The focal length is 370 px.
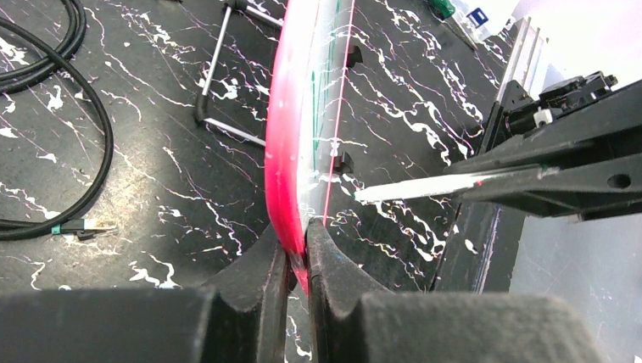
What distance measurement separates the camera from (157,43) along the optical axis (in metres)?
0.335

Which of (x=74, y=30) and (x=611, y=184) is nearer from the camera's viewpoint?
(x=611, y=184)

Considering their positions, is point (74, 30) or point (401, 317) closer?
point (401, 317)

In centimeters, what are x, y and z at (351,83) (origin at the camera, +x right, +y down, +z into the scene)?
(3.7, -12.1, 45.4)

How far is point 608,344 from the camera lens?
60.4 centimetres

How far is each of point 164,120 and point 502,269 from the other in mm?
467

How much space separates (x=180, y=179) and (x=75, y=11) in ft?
0.555

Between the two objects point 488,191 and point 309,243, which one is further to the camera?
point 488,191

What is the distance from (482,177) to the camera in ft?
0.724

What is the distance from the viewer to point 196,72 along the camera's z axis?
34.8 cm

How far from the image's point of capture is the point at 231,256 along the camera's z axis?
32.5 centimetres

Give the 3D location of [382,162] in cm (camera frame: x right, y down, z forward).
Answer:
(7.3, -2.3, 44.7)

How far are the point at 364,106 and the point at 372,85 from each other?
0.038 metres

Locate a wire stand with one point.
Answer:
[217,52]

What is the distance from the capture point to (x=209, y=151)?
337mm

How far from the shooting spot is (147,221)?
11.62 inches

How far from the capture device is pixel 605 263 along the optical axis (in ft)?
2.173

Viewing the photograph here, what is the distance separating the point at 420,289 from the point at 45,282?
36.3 cm
